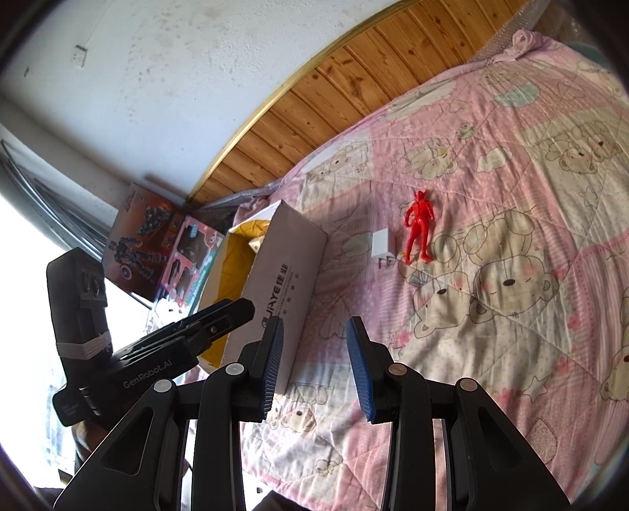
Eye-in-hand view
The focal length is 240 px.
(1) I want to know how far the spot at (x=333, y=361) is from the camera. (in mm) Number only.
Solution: 317
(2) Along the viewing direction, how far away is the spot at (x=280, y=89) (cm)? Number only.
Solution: 52.0
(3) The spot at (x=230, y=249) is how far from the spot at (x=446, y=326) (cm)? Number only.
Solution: 48.6
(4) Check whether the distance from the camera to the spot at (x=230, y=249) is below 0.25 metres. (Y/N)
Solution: N
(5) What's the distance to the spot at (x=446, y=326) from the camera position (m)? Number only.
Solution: 0.224
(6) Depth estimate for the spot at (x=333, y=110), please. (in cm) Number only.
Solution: 55.6
